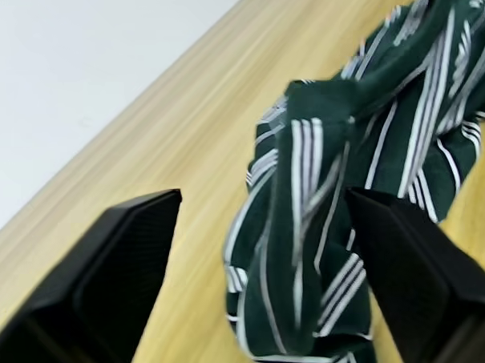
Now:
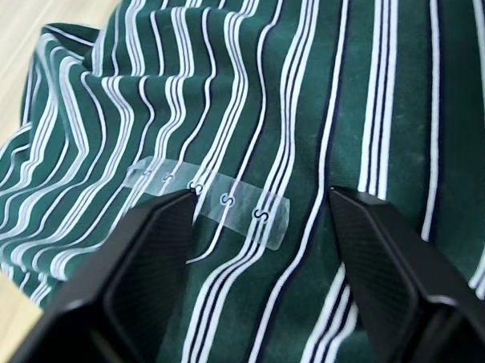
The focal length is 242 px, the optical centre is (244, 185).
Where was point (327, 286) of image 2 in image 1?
moved
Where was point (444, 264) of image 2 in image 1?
on the gripper
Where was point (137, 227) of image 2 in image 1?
on the gripper
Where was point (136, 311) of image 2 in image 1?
on the gripper
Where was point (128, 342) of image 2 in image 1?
on the gripper
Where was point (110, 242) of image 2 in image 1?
on the gripper
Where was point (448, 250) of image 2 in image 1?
on the gripper
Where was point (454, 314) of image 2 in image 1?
on the gripper
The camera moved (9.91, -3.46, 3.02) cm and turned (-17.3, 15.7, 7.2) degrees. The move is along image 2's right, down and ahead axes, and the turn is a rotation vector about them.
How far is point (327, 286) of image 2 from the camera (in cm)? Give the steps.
Match in image 1: it moved, so can't triangulate
Depth by eye ≈ 8.6 cm
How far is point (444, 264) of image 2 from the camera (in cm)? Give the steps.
Match in image 1: it moves with the camera, so can't triangulate
Depth by eye ≈ 5.5 cm
